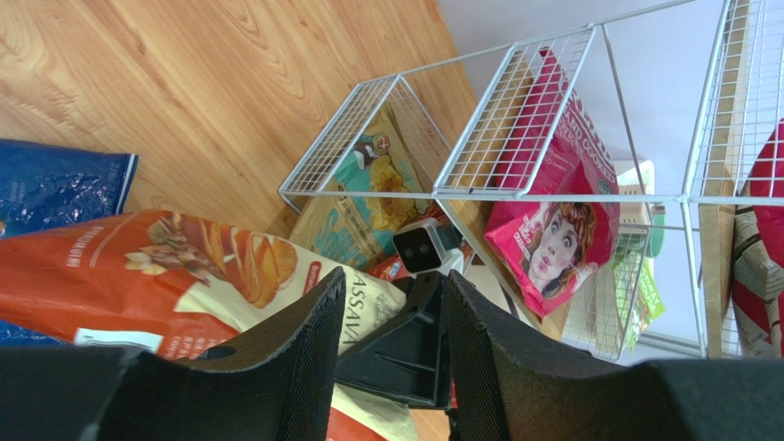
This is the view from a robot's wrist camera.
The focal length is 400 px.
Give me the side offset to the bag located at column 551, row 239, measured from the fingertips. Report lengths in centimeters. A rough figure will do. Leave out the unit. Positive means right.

+15

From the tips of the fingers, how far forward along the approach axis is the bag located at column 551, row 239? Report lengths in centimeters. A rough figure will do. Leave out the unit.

15

